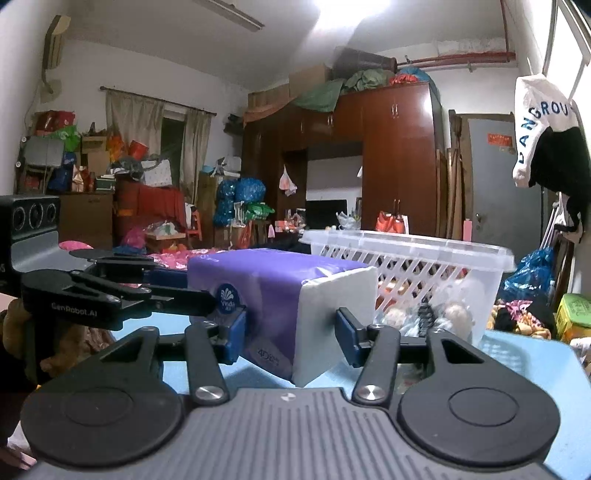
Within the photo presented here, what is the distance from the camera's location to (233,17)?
2355 mm

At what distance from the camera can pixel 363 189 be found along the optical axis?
269.5 cm

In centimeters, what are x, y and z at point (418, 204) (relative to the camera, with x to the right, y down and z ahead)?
(116.7, -38.1, 231.9)

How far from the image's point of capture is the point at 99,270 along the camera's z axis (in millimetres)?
193

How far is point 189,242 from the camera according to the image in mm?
3303

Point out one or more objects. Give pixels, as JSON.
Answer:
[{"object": "clear slotted basket", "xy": [417, 266]}]

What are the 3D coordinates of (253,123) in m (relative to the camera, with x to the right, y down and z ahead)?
(-0.556, -1.795, 3.728)

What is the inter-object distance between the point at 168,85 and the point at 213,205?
6.548ft

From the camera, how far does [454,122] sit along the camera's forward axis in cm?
241.6

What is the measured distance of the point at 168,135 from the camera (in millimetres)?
3411

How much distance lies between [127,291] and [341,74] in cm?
346.3

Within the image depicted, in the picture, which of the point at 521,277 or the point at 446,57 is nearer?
the point at 521,277

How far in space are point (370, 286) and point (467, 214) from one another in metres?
2.762

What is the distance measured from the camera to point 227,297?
0.156 m

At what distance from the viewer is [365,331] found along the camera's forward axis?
109 millimetres

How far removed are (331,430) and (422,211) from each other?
2576 mm

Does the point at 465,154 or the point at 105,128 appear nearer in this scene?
the point at 465,154

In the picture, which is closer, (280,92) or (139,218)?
(139,218)
